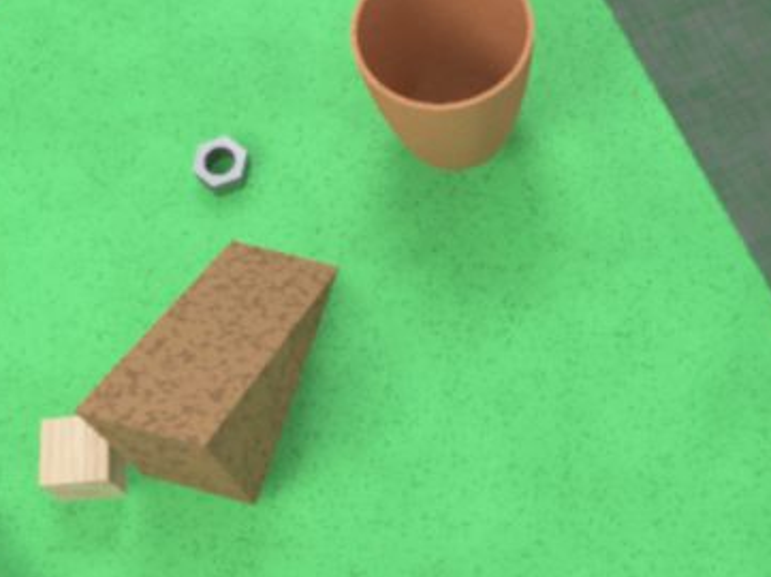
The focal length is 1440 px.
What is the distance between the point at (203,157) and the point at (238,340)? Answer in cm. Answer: 13
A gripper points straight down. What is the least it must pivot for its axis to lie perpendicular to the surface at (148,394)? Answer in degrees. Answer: 39
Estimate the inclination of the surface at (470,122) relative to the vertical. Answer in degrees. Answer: 5
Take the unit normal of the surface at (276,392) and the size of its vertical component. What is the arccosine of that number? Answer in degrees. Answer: 90
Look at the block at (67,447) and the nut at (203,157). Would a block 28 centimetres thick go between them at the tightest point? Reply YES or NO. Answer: NO
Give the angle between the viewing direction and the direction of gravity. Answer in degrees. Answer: 23
